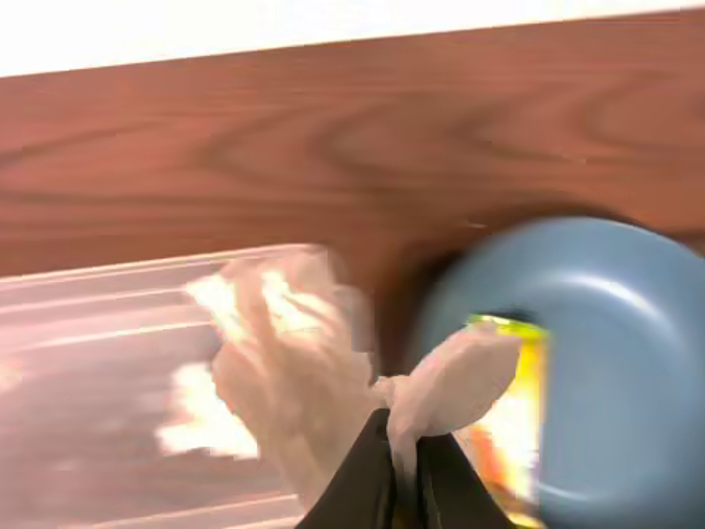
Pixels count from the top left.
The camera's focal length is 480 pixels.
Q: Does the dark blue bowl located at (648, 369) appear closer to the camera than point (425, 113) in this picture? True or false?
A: true
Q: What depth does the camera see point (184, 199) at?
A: 37.0 cm
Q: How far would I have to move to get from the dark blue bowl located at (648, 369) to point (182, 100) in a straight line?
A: 39.8 cm
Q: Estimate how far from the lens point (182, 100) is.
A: 40.0 cm
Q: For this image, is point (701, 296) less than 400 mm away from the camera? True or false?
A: true
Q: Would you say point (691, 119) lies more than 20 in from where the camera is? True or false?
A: false
